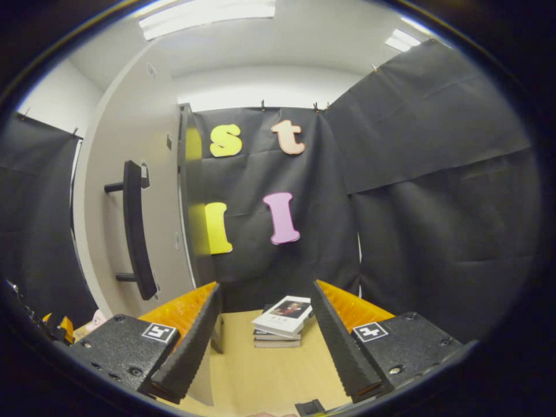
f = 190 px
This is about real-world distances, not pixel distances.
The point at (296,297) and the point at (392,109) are 42.5 inches apart.
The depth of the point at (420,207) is 23.3 inches.
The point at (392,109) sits 25.0 inches from the camera.
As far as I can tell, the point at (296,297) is 28.2 inches from the camera.
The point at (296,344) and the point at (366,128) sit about 45.7 inches from each other.
